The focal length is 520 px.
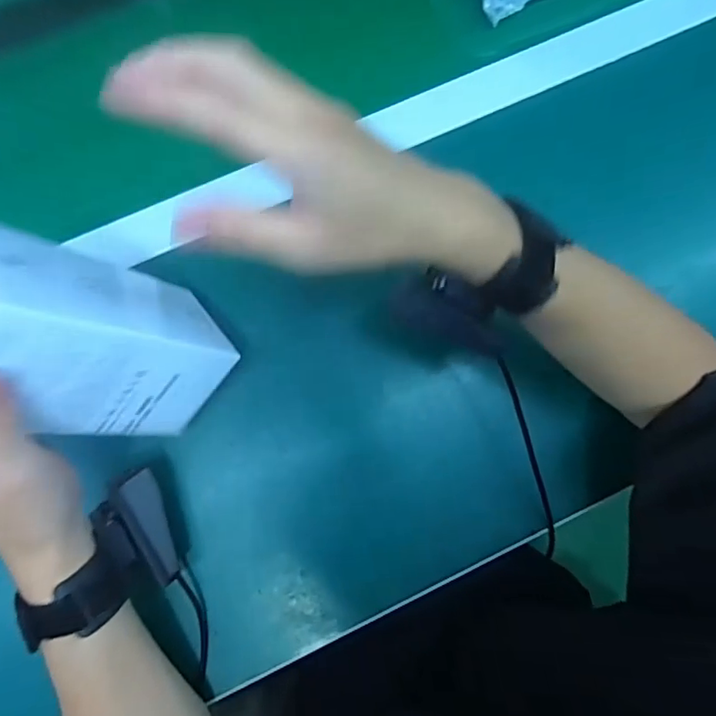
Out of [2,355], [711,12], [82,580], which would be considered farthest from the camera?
[711,12]

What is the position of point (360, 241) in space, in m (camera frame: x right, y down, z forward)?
(0.000, -0.054, 0.233)

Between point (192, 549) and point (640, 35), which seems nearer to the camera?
point (192, 549)

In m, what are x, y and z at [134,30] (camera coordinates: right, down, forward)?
(-0.279, -0.409, 0.592)

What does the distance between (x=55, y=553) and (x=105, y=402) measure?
0.259 feet

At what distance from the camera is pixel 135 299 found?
28.2 centimetres

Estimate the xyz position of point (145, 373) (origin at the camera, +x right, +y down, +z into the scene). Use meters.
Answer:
(-0.119, 0.007, 0.284)

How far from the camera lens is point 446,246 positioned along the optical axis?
0.248m

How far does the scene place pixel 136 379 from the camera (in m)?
0.282

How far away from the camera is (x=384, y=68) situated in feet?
1.742

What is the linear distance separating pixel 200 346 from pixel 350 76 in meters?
0.391

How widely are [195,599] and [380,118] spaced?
38.9 cm

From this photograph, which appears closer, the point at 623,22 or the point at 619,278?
the point at 619,278

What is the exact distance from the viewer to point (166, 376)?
11.76 inches

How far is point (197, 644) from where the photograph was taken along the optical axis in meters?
0.355

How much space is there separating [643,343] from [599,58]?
0.936ft

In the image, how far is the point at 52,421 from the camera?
253 millimetres

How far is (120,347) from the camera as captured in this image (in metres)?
0.257

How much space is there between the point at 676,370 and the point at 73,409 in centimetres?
32.6

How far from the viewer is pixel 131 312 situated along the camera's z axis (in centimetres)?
26.9

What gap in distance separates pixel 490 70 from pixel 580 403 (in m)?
0.284

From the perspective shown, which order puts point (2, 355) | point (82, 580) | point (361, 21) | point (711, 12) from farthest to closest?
point (361, 21), point (711, 12), point (82, 580), point (2, 355)

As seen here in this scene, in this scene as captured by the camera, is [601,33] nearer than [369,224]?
No
